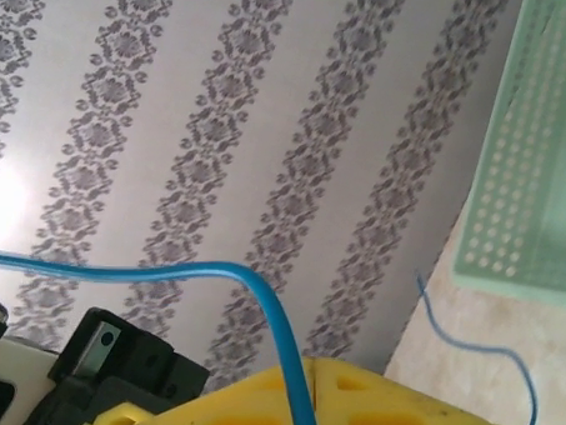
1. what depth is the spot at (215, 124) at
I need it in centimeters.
64.7
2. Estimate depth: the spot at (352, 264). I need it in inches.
28.3
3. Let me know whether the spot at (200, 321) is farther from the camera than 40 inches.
no
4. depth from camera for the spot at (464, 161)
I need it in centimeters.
68.9
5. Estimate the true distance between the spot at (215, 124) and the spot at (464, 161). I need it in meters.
0.353
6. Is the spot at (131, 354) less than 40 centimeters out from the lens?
yes
